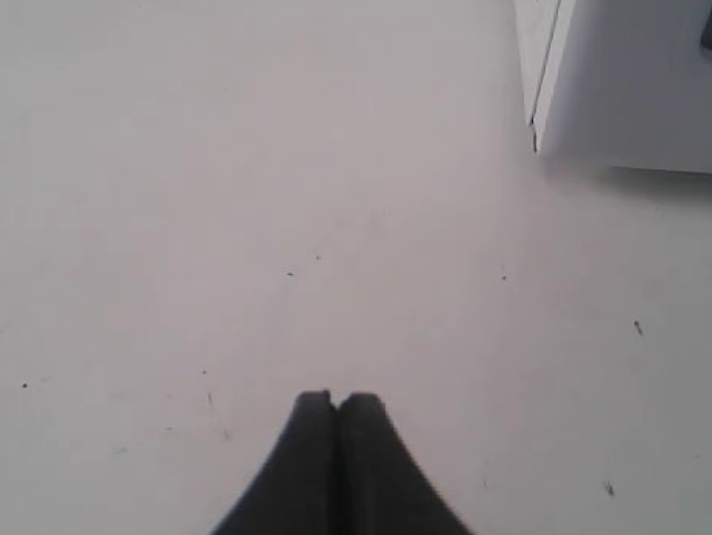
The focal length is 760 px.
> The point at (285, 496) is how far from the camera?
3.4 inches
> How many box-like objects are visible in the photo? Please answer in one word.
One
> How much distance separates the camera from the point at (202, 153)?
15.3 inches
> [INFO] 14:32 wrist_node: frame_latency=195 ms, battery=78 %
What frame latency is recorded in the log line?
The recorded frame latency is 195 ms.
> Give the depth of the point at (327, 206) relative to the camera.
14.3 inches
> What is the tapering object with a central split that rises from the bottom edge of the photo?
It is the gripper of the robot or hand-held device carrying the camera.
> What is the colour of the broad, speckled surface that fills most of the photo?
The surface is off-white with a slight pinkish-grey tint.
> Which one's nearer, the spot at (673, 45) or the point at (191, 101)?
The spot at (673, 45)
